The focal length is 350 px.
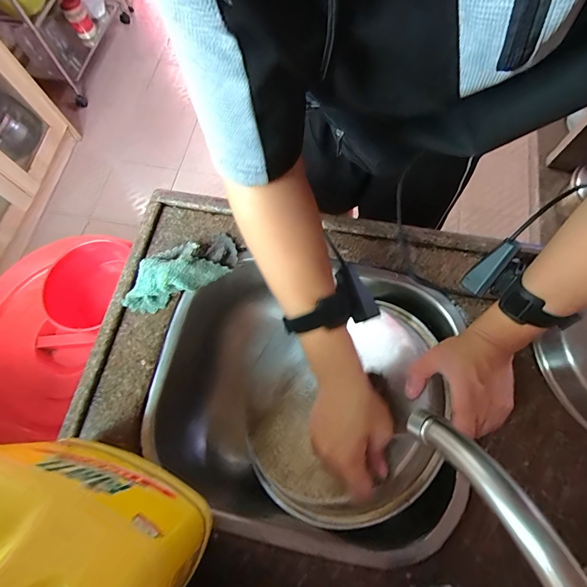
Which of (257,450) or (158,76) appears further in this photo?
(158,76)

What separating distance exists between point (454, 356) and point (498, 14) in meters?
0.318

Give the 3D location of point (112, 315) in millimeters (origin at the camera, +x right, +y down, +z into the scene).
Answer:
(-247, 30, 472)

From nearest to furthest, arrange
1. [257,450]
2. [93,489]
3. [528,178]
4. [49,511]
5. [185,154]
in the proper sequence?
[49,511]
[93,489]
[257,450]
[528,178]
[185,154]

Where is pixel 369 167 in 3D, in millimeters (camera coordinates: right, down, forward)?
(120, -201, 550)

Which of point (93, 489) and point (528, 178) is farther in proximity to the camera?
point (528, 178)

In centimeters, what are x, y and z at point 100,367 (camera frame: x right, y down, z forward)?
(-25.1, 9.6, 45.0)

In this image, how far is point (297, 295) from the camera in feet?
1.166

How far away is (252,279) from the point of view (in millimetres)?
593

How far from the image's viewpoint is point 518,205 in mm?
1327

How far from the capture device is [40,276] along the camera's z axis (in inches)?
32.16

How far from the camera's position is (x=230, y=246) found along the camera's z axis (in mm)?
501

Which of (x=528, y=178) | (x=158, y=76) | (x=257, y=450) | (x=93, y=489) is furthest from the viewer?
(x=158, y=76)

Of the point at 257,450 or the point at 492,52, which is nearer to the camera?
the point at 492,52

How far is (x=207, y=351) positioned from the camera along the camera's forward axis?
0.569m

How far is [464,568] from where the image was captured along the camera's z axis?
1.205ft

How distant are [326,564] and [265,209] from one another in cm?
38.7

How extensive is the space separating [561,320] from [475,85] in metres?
0.244

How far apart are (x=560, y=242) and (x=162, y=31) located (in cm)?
219.4

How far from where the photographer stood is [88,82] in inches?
62.28

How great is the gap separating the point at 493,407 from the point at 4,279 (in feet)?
3.163

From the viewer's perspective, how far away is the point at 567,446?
0.404 meters

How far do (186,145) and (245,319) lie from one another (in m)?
1.181
